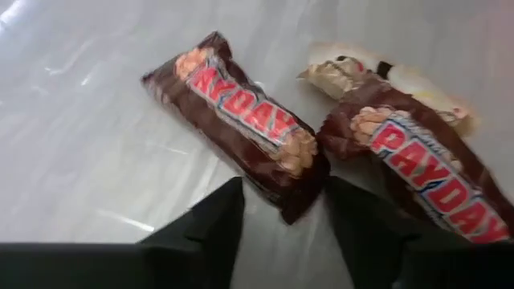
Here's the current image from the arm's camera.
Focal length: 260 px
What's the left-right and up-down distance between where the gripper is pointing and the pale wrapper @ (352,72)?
Right 3.0cm, then up 4.8cm.
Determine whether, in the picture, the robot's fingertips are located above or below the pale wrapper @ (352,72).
Below.
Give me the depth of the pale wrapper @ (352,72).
11.0cm.
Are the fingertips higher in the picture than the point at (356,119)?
No.
